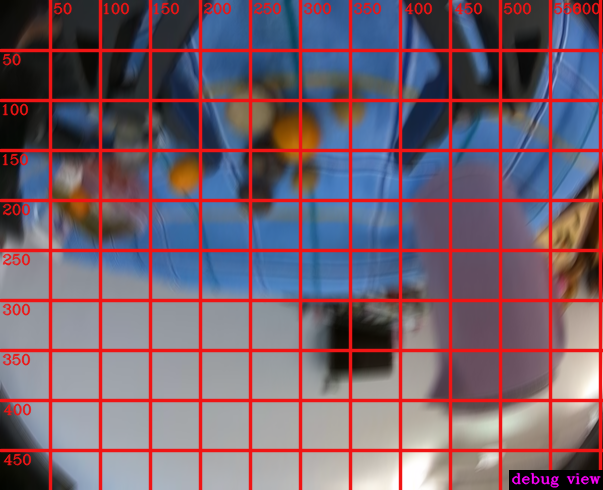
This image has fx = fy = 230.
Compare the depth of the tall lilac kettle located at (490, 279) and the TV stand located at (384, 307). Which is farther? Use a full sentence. Of the two, the tall lilac kettle located at (490, 279) and the TV stand located at (384, 307), the farther is the TV stand.
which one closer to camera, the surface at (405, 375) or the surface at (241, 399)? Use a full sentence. Of the surface at (405, 375) and the surface at (241, 399), the shallower in depth is the surface at (241, 399).
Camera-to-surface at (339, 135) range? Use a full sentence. The estimated depth of the surface at (339, 135) from the camera is 0.183m.
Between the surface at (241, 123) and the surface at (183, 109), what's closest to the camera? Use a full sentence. The surface at (241, 123) and the surface at (183, 109) differ in depth, and the closer of them is the surface at (183, 109).
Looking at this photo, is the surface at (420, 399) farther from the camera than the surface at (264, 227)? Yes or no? Yes
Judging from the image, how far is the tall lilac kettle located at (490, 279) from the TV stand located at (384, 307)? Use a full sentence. Measured in 3D, the distance from the tall lilac kettle located at (490, 279) to the TV stand located at (384, 307) is 1.720m.
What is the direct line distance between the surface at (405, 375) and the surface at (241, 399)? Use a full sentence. A string stretched from the surface at (405, 375) to the surface at (241, 399) would measure 1.862m.
